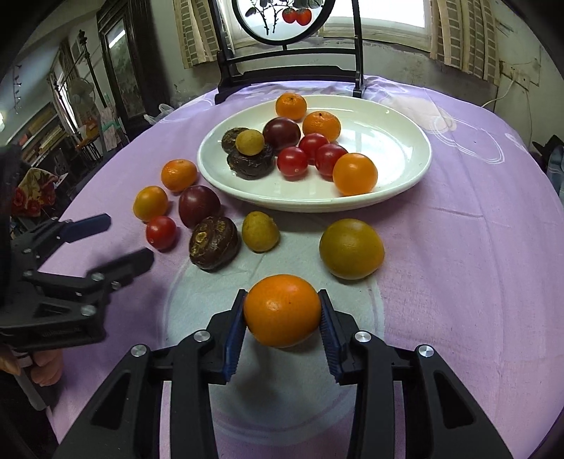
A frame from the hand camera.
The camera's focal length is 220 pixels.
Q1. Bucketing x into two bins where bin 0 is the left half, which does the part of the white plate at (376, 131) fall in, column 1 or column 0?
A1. column 1

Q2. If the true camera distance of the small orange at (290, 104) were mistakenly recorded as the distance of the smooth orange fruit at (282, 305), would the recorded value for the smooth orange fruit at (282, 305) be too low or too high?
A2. too high

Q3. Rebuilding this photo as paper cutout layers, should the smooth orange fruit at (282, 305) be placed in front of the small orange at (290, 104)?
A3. yes

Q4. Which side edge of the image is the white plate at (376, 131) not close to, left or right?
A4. left

